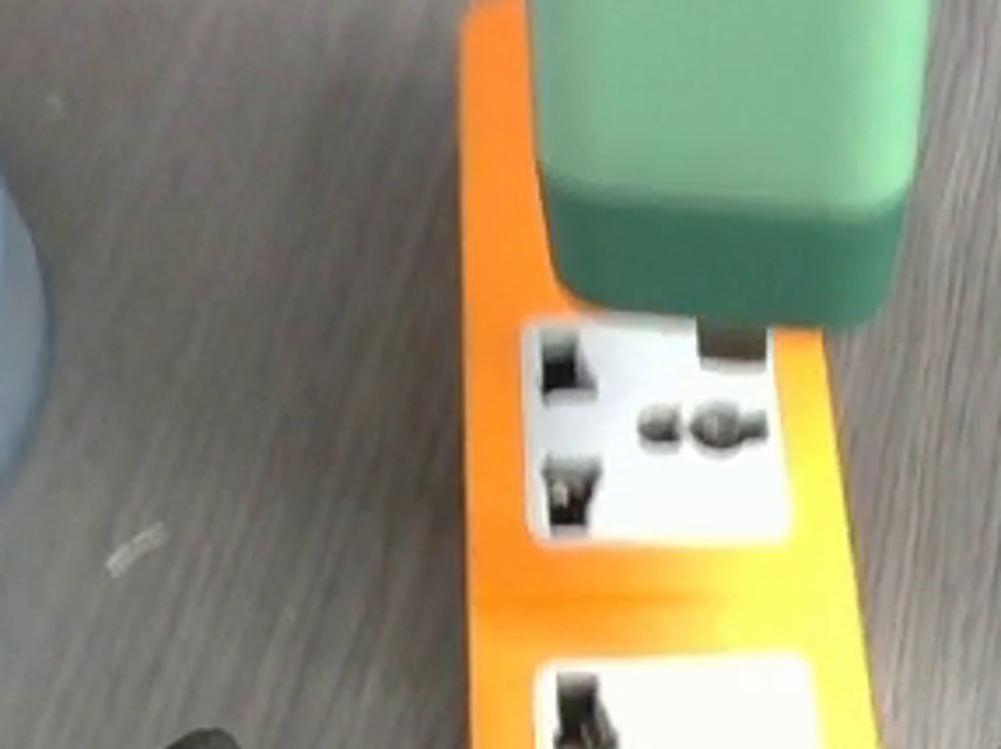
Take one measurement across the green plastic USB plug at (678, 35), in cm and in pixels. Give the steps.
True size ≈ 2.5 cm
Edge pixels: (533, 35), (929, 35)
Size in the image = 929 − 533 = 396 px
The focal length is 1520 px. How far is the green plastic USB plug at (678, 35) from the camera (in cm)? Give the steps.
Distance from the camera = focal length × true size ÷ size in the image = 1520 × 2.5 ÷ 396 = 9.6 cm
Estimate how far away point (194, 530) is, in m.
0.22
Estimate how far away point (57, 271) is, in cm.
23.4
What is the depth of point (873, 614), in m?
0.22
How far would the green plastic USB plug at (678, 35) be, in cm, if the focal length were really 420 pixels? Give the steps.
Distance from the camera = focal length × true size ÷ size in the image = 420 × 2.5 ÷ 396 = 2.7 cm
